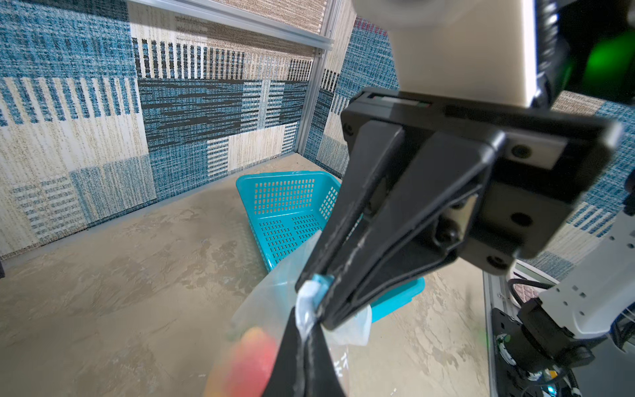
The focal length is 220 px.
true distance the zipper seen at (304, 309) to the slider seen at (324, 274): 0.6 inches
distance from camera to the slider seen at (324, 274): 3.6 inches
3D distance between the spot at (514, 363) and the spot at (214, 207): 26.7 inches
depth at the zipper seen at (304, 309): 3.3 inches
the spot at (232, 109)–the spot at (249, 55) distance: 5.3 inches
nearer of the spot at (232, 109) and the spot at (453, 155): the spot at (453, 155)
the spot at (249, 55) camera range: 22.4 inches
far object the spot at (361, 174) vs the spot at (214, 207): the spot at (214, 207)
